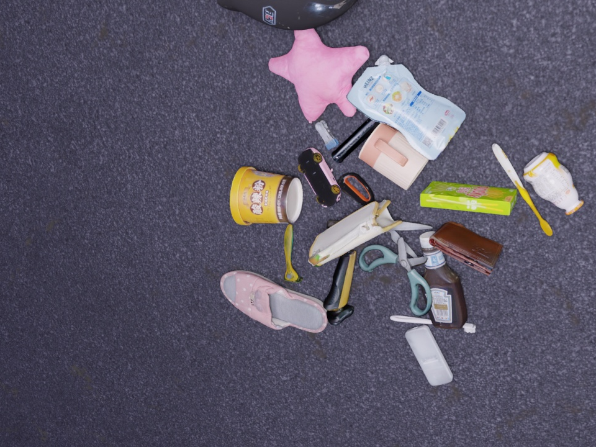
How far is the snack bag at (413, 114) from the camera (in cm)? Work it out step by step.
Opposite edges: (361, 74), (450, 140)
Physical size across the view ≈ 19.1 cm
Size in pixels = √((450 - 361)² + (140 - 74)²) = 111 px
Focal length ≈ 570 px
Depth = focal length · physical size / size in pixels = 570 · 19.1 / 111 = 98.1 cm
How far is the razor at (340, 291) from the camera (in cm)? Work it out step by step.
Opposite edges: (341, 256), (337, 324)
Physical size across the view ≈ 14.3 cm
Size in pixels = √((341 - 337)² + (324 - 256)²) = 68 px
Depth = focal length · physical size / size in pixels = 570 · 14.3 / 68 = 119.9 cm
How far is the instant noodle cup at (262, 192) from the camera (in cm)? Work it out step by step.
Opposite edges: (229, 195), (303, 195)
Physical size across the view ≈ 14.8 cm
Size in pixels = 303 - 229 = 74 px
Depth = focal length · physical size / size in pixels = 570 · 14.8 / 74 = 114.0 cm
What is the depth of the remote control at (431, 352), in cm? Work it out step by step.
Opposite edges: (414, 327), (443, 384)
Physical size across the view ≈ 13.4 cm
Size in pixels = √((443 - 414)² + (384 - 327)²) = 64 px
Depth = focal length · physical size / size in pixels = 570 · 13.4 / 64 = 119.3 cm
